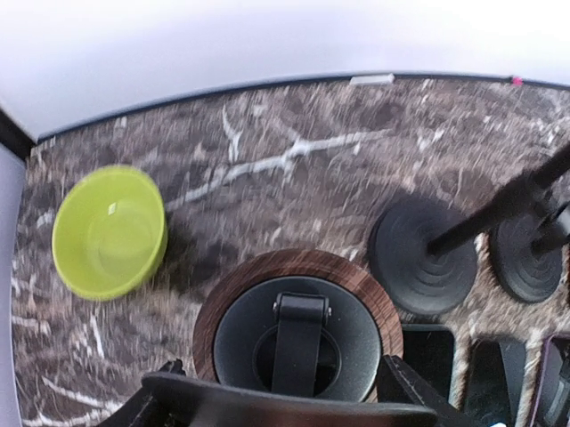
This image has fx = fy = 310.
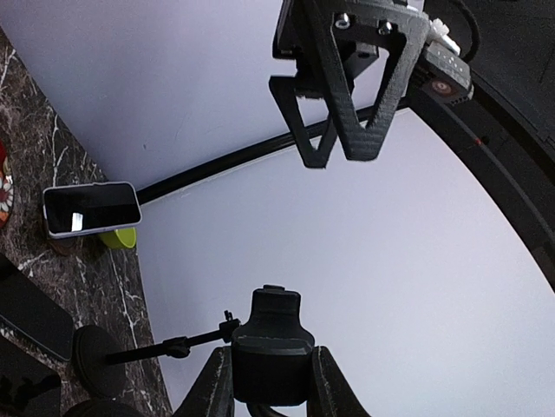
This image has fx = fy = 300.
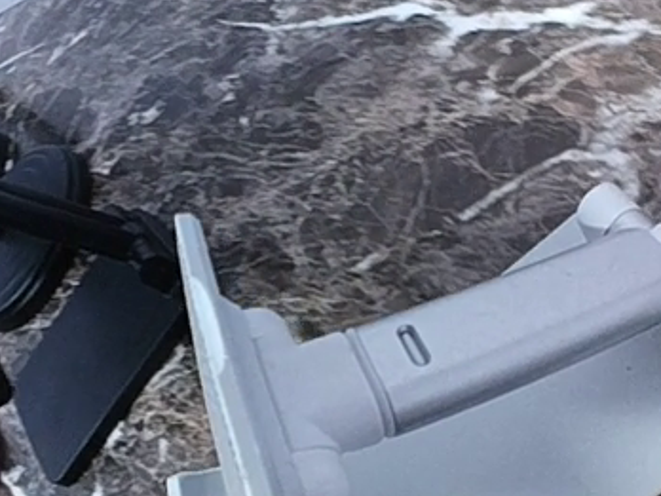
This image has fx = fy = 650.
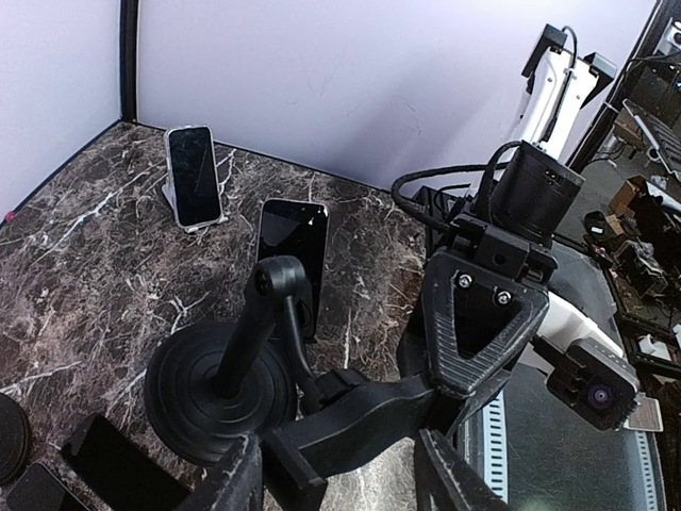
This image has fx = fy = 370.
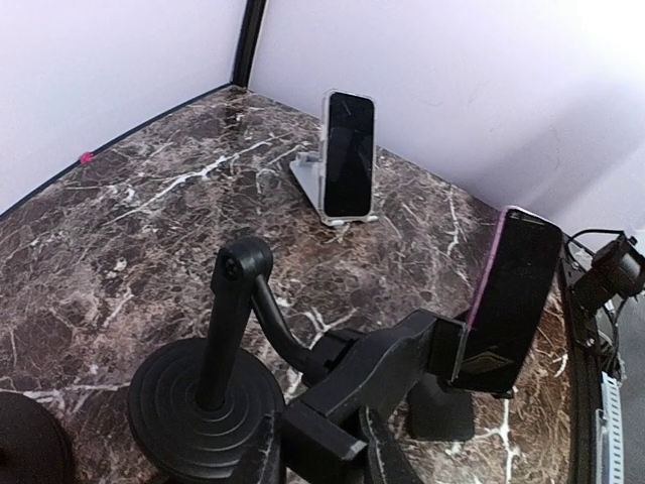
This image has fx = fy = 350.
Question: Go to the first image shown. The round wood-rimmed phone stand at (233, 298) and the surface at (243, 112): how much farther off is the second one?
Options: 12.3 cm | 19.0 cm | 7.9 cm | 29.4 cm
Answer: 19.0 cm

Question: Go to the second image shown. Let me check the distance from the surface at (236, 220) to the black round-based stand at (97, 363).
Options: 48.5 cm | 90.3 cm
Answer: 48.5 cm

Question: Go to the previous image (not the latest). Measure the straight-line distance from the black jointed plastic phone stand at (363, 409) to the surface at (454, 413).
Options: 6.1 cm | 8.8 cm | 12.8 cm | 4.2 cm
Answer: 4.2 cm

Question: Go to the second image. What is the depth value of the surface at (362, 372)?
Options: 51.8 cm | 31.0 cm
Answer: 51.8 cm

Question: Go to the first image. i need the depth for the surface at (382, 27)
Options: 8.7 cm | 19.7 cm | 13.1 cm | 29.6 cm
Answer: 29.6 cm

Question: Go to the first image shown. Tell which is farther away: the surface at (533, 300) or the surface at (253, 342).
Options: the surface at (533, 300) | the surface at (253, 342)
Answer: the surface at (533, 300)

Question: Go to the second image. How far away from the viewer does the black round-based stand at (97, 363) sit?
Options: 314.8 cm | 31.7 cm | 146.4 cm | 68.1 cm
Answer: 31.7 cm

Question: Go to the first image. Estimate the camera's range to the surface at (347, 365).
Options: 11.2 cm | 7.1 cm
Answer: 11.2 cm

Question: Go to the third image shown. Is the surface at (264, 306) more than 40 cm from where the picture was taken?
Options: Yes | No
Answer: No

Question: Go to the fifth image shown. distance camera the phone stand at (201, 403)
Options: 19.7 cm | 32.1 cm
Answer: 19.7 cm

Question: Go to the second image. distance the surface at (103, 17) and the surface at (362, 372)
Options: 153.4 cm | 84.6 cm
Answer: 84.6 cm

